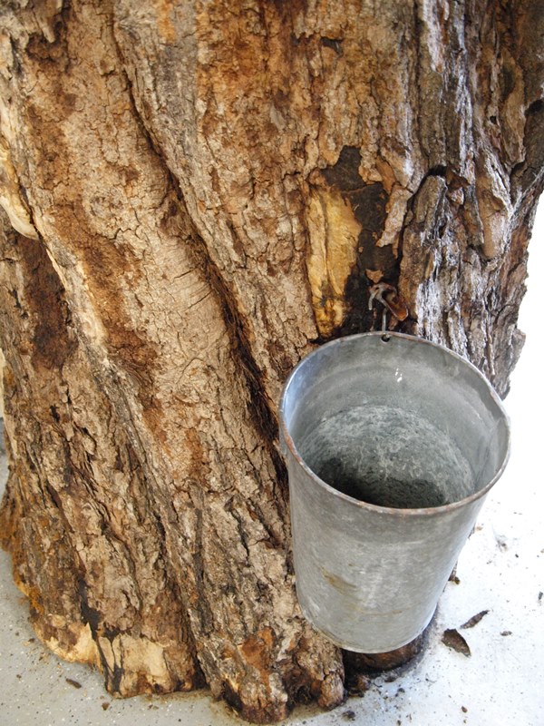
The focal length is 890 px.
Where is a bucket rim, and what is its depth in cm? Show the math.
Position in the image: (378, 506)
Edges: (282, 390), (505, 468)
Size in the image = √((505 - 282)² + (468 - 390)²) = 236 px
Physical size ≈ 22.6 cm
Distance from the camera = focal length · physical size / size in the image = 890 · 22.6 / 236 = 85.2 cm
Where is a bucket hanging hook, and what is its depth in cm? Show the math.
Position in the image: (388, 302)
Edges: (375, 284), (401, 321)
Size in the image = √((401 - 375)² + (321 - 284)²) = 45 px
Physical size ≈ 5.3 cm
Distance from the camera = focal length · physical size / size in the image = 890 · 5.3 / 45 = 104.8 cm
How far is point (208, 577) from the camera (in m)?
1.222
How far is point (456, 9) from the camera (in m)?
0.962
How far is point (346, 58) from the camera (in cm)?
93.1
